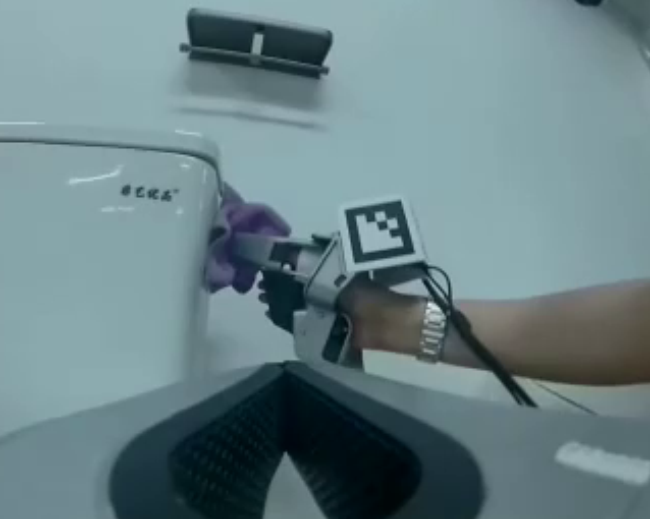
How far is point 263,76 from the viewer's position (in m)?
0.559

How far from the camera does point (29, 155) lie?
0.639 feet

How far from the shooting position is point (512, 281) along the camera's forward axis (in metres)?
0.664

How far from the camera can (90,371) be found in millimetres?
196

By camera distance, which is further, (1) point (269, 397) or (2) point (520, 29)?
(2) point (520, 29)

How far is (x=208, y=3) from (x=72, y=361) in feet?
2.562

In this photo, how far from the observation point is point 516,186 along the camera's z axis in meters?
0.713

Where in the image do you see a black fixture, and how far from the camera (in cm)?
(257, 41), 47.5 cm

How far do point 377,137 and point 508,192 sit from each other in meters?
0.359

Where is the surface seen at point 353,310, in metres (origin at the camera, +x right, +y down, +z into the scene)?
(0.026, 0.046, 0.283)

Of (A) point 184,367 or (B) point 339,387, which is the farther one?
(A) point 184,367

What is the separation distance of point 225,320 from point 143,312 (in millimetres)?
267

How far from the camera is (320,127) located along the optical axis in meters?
0.578

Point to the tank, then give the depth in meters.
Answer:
(41, 249), 0.193 meters

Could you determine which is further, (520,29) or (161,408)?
(520,29)

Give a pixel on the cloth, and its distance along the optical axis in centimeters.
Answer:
(247, 218), 31.4 centimeters

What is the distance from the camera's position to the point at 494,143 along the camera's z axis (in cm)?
71.3

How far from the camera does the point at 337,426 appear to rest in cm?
8.8

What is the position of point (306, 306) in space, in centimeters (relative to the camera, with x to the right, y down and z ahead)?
(-1.7, 4.4, 29.0)

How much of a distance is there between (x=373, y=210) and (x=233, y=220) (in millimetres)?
146
